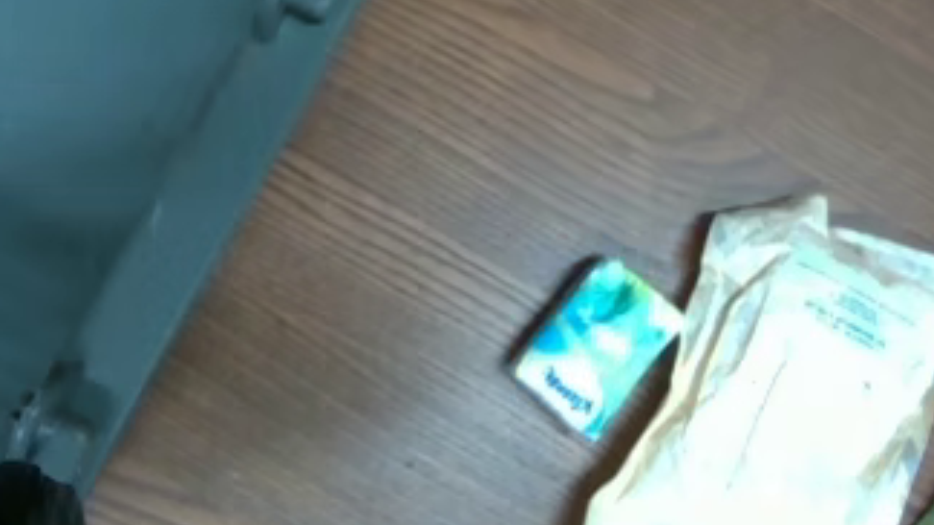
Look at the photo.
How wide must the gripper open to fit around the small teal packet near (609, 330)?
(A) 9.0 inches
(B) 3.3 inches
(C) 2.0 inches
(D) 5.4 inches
(C) 2.0 inches
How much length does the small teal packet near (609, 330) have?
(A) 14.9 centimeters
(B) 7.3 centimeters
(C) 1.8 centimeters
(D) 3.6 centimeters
(B) 7.3 centimeters
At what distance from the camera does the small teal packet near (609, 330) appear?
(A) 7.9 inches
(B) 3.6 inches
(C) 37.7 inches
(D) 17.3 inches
(D) 17.3 inches
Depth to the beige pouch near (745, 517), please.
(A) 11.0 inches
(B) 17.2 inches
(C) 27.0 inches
(B) 17.2 inches
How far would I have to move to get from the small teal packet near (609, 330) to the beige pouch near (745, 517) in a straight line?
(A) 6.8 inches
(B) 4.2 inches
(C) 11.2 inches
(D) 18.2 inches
(B) 4.2 inches
